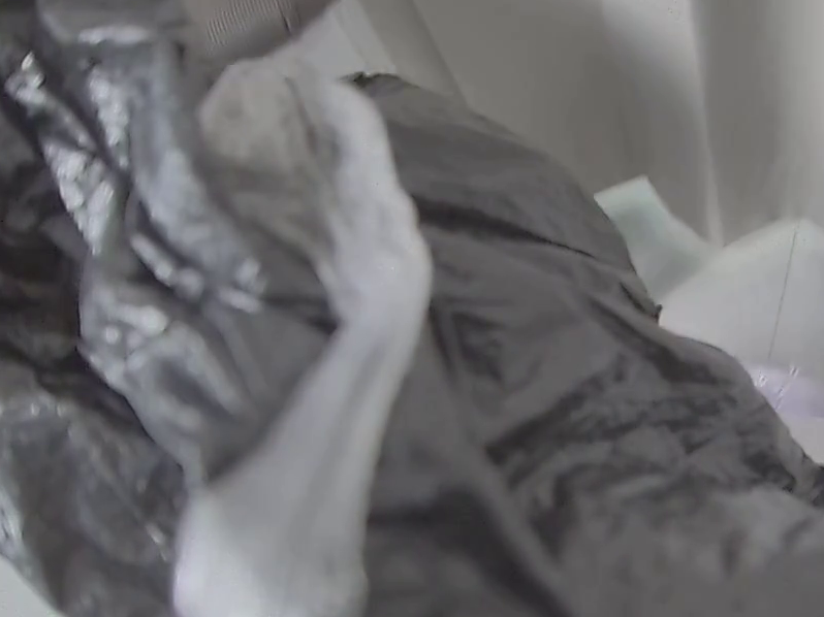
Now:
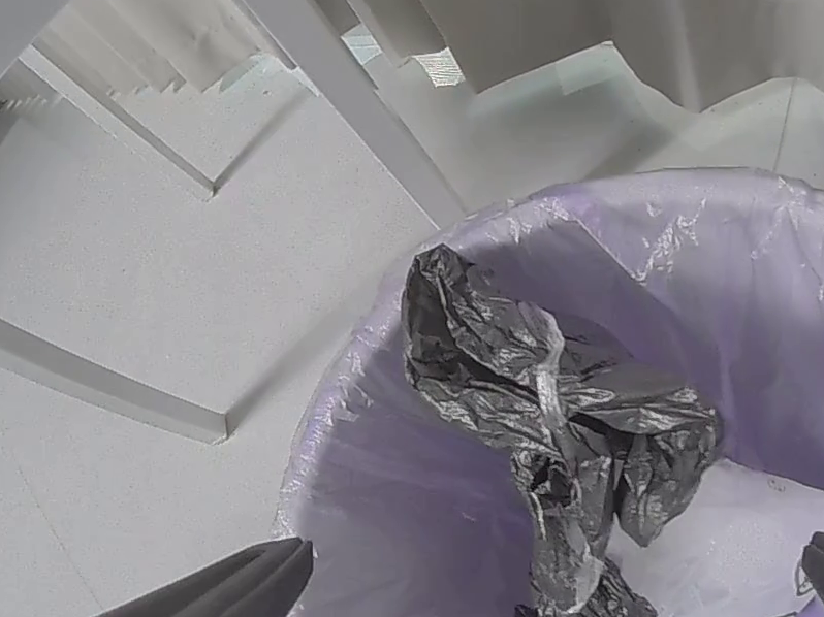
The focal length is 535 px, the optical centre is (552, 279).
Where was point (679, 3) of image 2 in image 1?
[712, 174]
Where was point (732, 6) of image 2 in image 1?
[752, 173]
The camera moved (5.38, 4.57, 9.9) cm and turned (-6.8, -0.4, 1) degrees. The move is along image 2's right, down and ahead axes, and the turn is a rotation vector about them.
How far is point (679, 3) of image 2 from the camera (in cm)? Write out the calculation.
In image 1: (712, 174)
Lens distortion: too large to triangulate
Estimated depth ≈ 35.3 cm
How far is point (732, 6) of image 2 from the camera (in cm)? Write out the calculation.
In image 1: (752, 173)
Lens distortion: too large to triangulate
Estimated depth ≈ 36.6 cm
